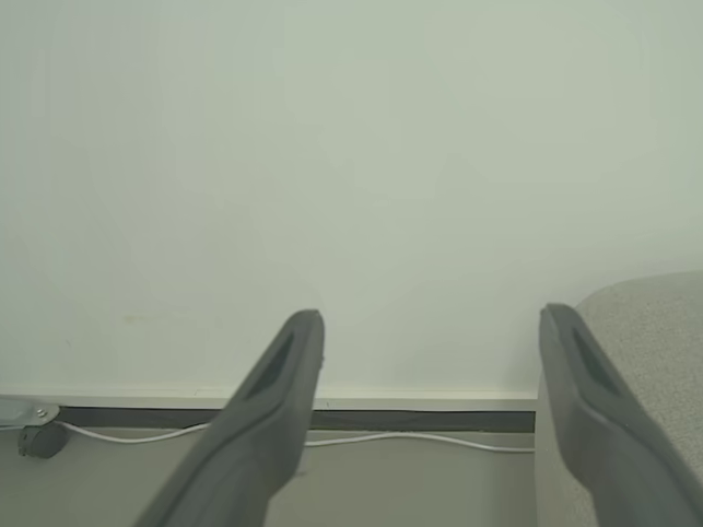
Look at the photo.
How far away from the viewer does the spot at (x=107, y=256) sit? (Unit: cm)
76.3 cm
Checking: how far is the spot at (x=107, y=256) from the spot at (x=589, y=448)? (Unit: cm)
77.5 cm
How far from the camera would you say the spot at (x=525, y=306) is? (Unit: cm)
66.0 cm
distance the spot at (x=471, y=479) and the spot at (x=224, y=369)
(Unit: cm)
39.4 cm
